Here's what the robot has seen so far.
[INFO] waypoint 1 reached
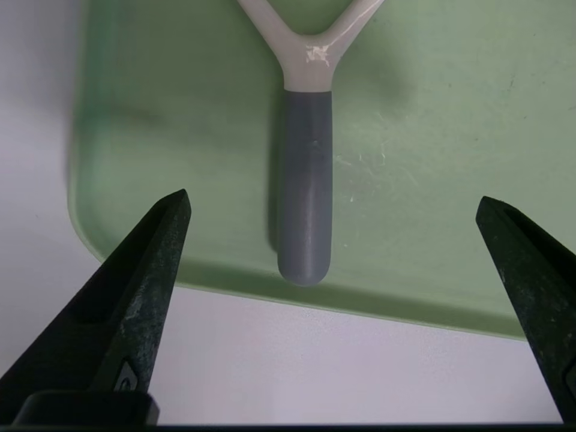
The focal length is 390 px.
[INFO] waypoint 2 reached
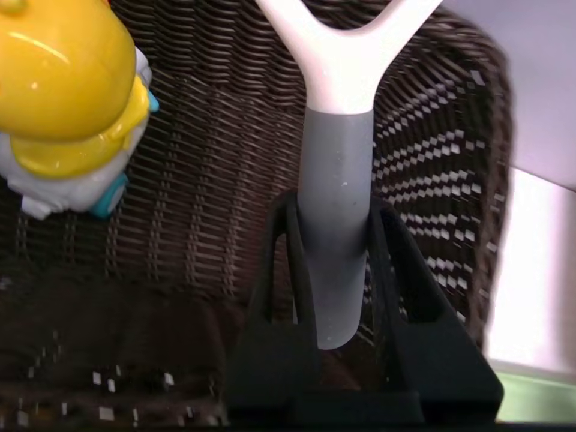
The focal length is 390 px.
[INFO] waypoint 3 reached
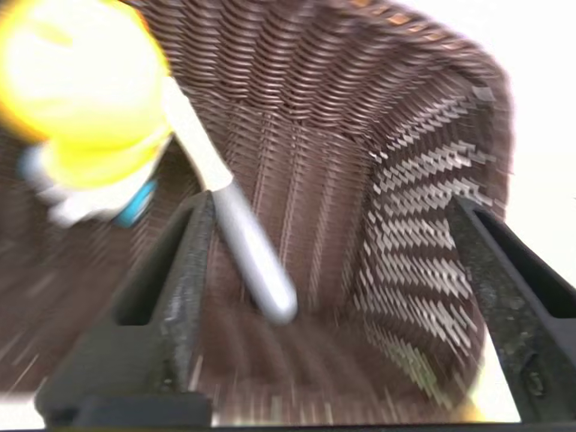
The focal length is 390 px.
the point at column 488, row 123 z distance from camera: 0.204m.
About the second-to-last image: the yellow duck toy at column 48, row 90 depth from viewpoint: 0.112m.
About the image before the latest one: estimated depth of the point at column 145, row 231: 0.223m.
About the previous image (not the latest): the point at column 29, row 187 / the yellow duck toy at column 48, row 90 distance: 0.080m.
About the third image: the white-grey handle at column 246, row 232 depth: 0.221m.
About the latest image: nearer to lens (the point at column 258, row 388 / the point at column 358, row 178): The point at column 258, row 388.
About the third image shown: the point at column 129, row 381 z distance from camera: 0.064m.
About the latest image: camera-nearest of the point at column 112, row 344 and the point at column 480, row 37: The point at column 112, row 344.
